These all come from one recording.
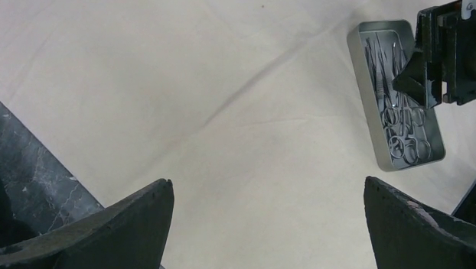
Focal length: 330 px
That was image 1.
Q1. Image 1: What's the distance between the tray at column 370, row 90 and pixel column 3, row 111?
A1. Roughly 16.7in.

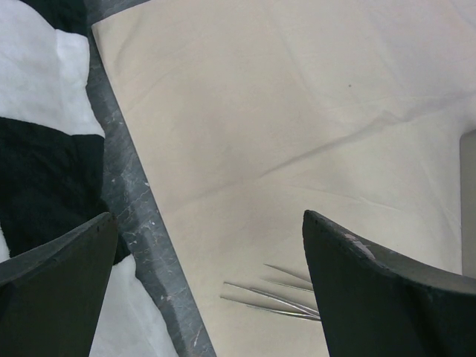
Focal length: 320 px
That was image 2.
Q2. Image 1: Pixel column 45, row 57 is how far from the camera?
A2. Roughly 14.8in.

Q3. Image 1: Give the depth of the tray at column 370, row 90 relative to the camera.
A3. Roughly 17.0in.

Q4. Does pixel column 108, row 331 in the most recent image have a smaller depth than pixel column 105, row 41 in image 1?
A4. Yep.

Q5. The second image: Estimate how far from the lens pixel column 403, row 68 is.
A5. Roughly 18.1in.

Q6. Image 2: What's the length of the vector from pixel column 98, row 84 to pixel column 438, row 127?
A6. Roughly 18.1in.

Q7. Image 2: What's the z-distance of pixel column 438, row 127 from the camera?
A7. Roughly 17.5in.

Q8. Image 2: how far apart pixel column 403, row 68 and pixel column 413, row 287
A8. Roughly 18.4in.

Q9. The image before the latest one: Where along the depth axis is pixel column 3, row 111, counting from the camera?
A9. Roughly 14.3in.

